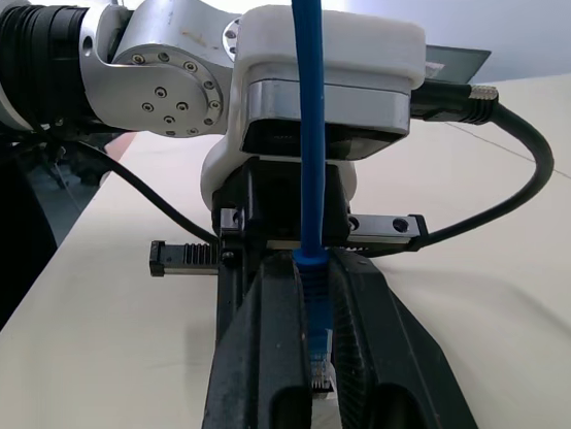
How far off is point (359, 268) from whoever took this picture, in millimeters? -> Estimated at 79 mm.
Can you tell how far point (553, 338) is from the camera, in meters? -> I'd estimate 0.197 m.
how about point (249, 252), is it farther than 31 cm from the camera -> No
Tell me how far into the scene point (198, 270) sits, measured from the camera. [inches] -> Point (198, 270) sits about 7.0 in away.
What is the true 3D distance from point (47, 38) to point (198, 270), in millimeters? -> Looks like 125 mm.
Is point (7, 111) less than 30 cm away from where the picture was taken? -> Yes
